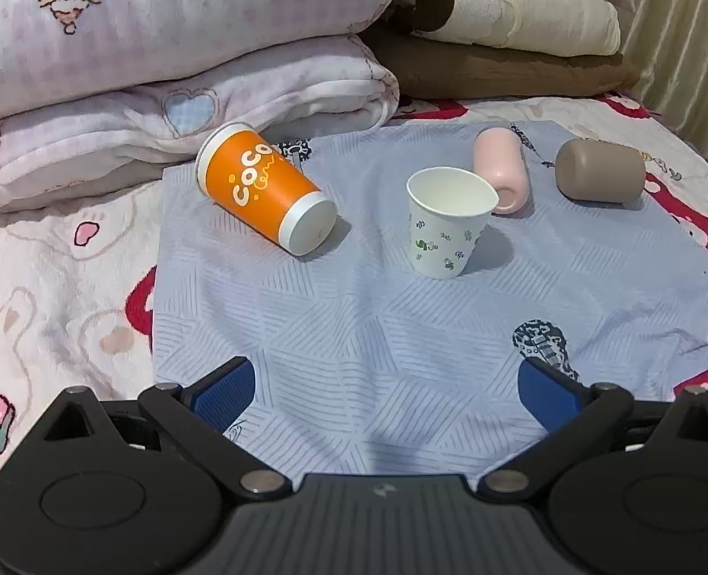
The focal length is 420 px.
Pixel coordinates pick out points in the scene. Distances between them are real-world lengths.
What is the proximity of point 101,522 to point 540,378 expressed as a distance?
124mm

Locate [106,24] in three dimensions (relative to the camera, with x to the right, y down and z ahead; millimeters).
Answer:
(-262, -262, 306)

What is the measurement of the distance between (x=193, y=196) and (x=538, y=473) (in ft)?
1.47

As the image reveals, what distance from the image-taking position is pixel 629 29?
943mm

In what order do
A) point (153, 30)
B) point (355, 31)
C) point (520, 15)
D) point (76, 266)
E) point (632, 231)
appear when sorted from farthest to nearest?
1. point (520, 15)
2. point (355, 31)
3. point (632, 231)
4. point (76, 266)
5. point (153, 30)

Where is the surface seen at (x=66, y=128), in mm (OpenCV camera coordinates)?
(-331, -172, 362)

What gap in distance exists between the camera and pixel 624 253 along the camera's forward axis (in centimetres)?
40.1

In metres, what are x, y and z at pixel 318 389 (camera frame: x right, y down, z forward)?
(-0.026, 0.073, 0.292)

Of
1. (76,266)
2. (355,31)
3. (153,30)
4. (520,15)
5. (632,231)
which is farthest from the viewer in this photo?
(520,15)

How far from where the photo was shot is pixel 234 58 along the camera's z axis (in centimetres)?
43.4

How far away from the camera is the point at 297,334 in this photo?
32.4 cm

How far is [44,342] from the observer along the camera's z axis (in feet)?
0.92

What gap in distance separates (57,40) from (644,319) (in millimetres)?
664

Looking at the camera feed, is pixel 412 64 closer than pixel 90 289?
No

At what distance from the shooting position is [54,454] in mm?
60

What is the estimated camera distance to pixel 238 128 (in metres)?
0.38

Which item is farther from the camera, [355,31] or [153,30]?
[355,31]

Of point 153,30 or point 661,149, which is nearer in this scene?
point 153,30

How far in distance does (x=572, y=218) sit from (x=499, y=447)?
11.93 inches

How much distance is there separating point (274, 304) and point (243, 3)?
317 mm

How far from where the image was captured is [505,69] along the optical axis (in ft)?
2.09

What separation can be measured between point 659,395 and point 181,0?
60.5 cm

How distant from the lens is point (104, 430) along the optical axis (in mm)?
72
